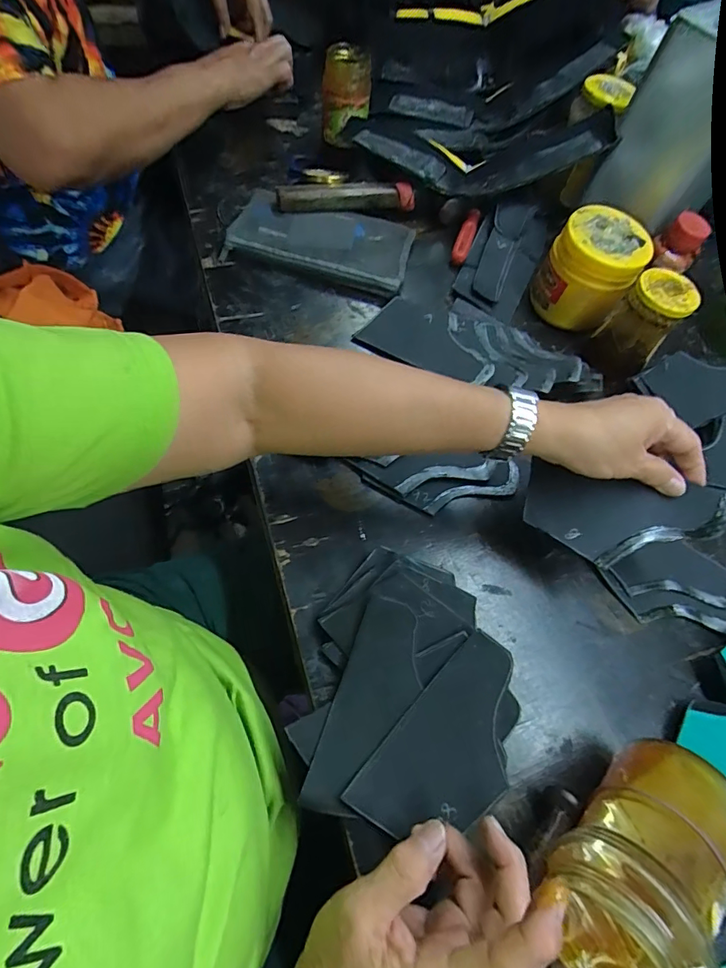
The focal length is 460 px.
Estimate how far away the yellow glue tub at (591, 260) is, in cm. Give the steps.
Edges: (627, 214), (553, 327)
Actual size: about 14.6 cm
Size in pixels = sqrt((627 - 553)^2 + (327 - 214)^2) = 135 px
Distance from the camera = focal length * actual size / size in pixels = 460 * 14.6 / 135 = 49.7 cm
